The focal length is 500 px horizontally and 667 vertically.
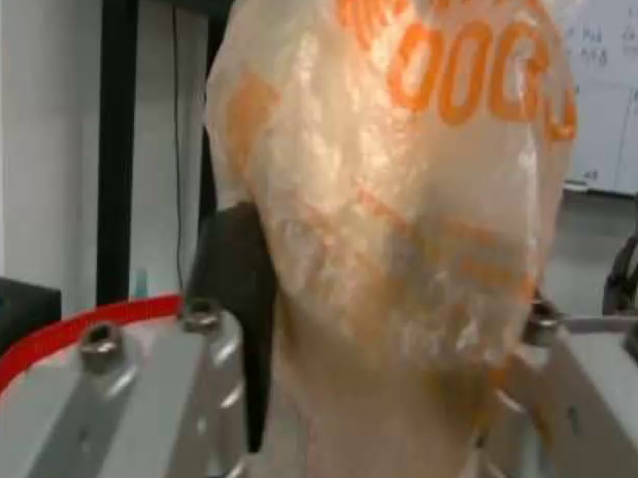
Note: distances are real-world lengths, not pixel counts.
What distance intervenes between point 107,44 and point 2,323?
0.330m

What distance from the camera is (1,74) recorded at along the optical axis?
0.638 metres

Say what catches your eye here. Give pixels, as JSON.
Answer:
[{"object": "bagged round bun", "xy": [389, 162]}]

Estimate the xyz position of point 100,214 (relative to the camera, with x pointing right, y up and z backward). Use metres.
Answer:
(-0.349, 0.030, -0.788)

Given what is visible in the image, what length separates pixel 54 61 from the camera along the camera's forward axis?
2.396 feet

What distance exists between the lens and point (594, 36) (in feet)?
8.027

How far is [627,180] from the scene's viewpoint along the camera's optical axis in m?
2.541

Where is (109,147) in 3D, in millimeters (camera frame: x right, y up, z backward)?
(-325, 107, -765)

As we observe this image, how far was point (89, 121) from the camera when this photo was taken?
834mm

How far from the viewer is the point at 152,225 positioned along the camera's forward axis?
43.36 inches

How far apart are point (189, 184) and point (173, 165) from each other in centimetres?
11.6

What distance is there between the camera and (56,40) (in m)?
0.727

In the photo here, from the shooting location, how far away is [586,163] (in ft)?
8.312
